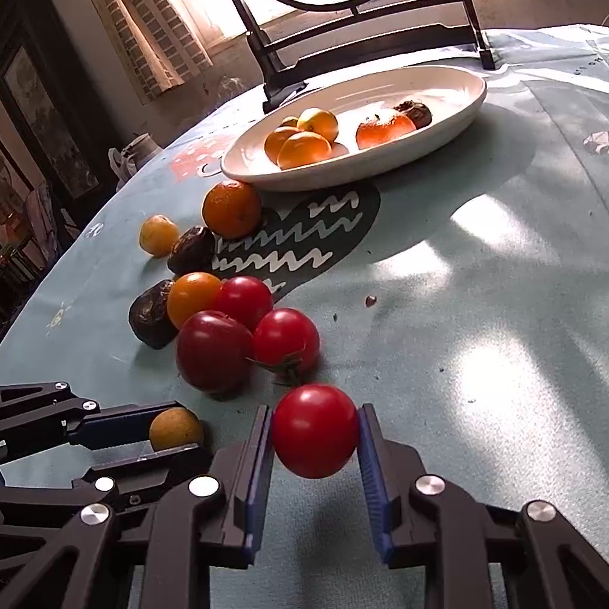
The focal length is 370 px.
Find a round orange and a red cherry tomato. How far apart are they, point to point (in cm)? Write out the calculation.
Round orange: at (230, 207), depth ~ 25.9 cm
Red cherry tomato: at (314, 433), depth ~ 10.9 cm
Difference across the image ~ 13.4 cm
Depth difference = 25.9 - 10.9 = 15.0 cm
Straight-line distance = sqrt(difference across the image**2 + depth difference**2) = sqrt(13.4**2 + 15.0**2) = 20.1 cm
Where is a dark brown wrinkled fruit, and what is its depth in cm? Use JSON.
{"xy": [194, 250], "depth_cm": 26.6}
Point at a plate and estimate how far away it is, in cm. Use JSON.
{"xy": [451, 93], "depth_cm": 30.2}
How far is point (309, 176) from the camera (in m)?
0.236
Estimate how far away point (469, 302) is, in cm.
15.3
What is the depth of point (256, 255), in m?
0.256
